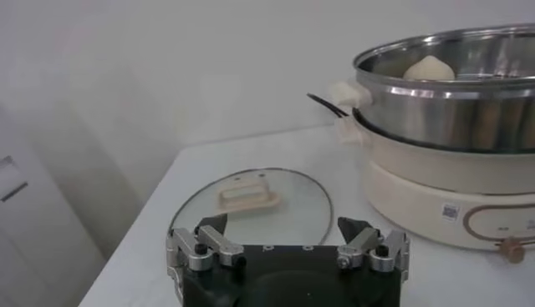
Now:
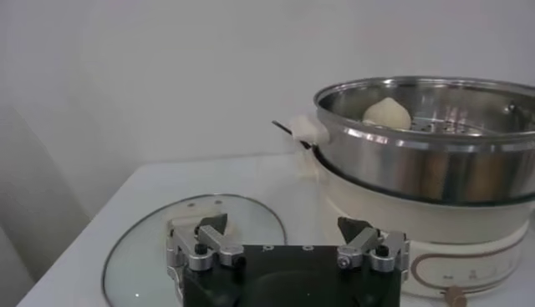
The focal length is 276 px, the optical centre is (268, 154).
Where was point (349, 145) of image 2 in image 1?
[393, 104]
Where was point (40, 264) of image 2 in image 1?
[107, 242]
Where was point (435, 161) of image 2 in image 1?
[486, 110]
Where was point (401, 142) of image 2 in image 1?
[449, 94]
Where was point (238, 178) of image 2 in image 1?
[279, 153]
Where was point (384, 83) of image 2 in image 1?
[425, 41]
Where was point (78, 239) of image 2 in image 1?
[141, 214]
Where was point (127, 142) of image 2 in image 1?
[171, 127]
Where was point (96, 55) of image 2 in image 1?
[137, 47]
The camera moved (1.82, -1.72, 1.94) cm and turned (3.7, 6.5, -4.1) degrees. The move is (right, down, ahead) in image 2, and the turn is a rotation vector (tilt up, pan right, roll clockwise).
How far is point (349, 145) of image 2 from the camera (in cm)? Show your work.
Same point in image 1: (393, 104)
Lens distortion: small
Without the rotation = (393, 104) rotated by (-3.7, -6.5, 4.1) degrees = (359, 131)
Disparity in y = 131 − 145 = -14 px
Pixels from centre = 131 − 154 = -23 px
Depth = (focal length × move down − pixels from centre × move ahead) / disparity = (276 × (-1.72) − (-23) × 1.94) / (-14) = (-474.72 − (-44.62)) / (-14) = -430.1 / (-14) = 30.7 cm
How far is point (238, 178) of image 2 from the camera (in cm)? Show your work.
Same point in image 1: (279, 153)
Lens distortion: small
Without the rotation = (279, 153) rotated by (-3.7, -6.5, 4.1) degrees = (247, 171)
Disparity in x = 247 − 238 = 9 px, too small to triangulate
Estimated depth ≈ 62.1 cm
